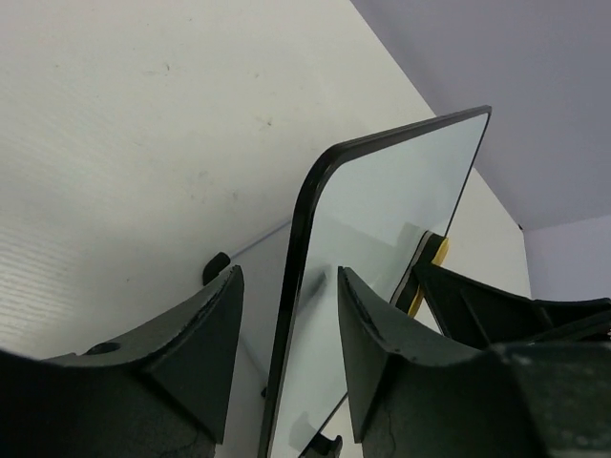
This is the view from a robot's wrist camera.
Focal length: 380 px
Q1. How far is point (175, 16) from where the picture was taken?
[a] 0.558 m [b] 0.278 m [c] 0.394 m
A1. [b] 0.278 m

Q2. Is point (567, 340) or point (260, 76) the nearer one?
[a] point (260, 76) [b] point (567, 340)
A2. [b] point (567, 340)

Q3. Compute the depth of point (567, 262) in camera coordinates.
[a] 3.066 m [b] 0.481 m [c] 0.892 m [d] 1.654 m
A3. [c] 0.892 m

Q4. How far off is point (242, 240) from whoever took this picture?
[a] 0.279 m [b] 0.448 m
A4. [a] 0.279 m

Q5. Let me check the distance from point (242, 240) to point (567, 340).
[a] 0.326 m [b] 0.222 m
A5. [b] 0.222 m

